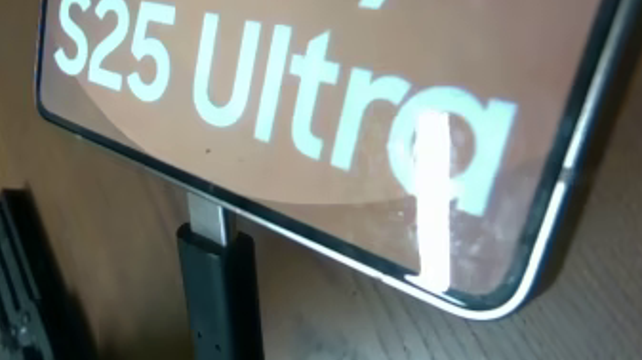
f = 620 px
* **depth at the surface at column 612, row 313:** 25.7 cm
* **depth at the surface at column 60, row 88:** 8.8 cm
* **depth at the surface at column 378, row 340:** 30.6 cm
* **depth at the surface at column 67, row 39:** 8.6 cm
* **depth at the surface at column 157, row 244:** 39.3 cm
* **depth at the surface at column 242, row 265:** 8.4 cm
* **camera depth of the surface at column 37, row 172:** 47.4 cm
